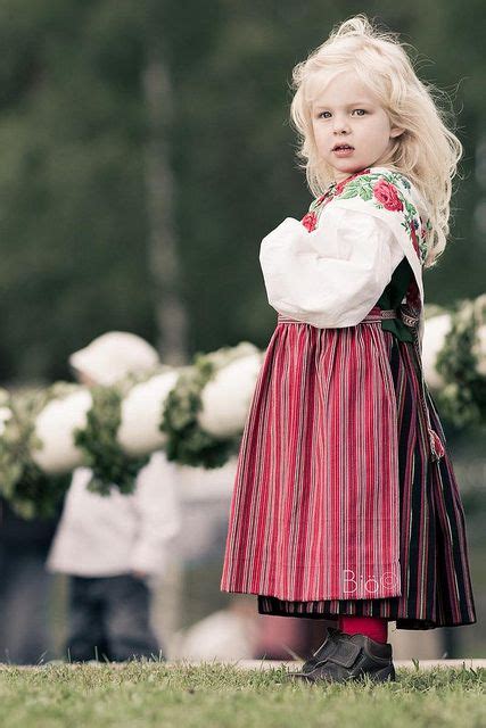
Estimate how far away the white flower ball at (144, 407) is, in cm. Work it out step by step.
Edges: (155, 375), (139, 456)
True size ≈ 34.1 cm
Size in the image = √((155 - 139)² + (456 - 375)²) = 83 px
Focal length ≈ 3120 px
Depth = focal length · true size / size in the image = 3120 · 34.1 / 83 = 1281.8 cm
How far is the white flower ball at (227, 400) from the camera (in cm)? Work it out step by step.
Edges: (244, 355), (223, 438)
True size ≈ 34.4 cm
Size in the image = √((244 - 223)² + (438 - 355)²) = 86 px
Depth = focal length · true size / size in the image = 3120 · 34.4 / 86 = 1248.0 cm
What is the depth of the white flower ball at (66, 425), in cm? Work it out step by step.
Edges: (75, 389), (60, 474)
True size ≈ 36.6 cm
Size in the image = √((75 - 60)² + (474 - 389)²) = 86 px
Depth = focal length · true size / size in the image = 3120 · 36.6 / 86 = 1327.8 cm
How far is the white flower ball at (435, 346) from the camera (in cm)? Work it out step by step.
Edges: (443, 313), (430, 388)
True size ≈ 29.0 cm
Size in the image = √((443 - 430)² + (388 - 313)²) = 76 px
Depth = focal length · true size / size in the image = 3120 · 29.0 / 76 = 1190.5 cm
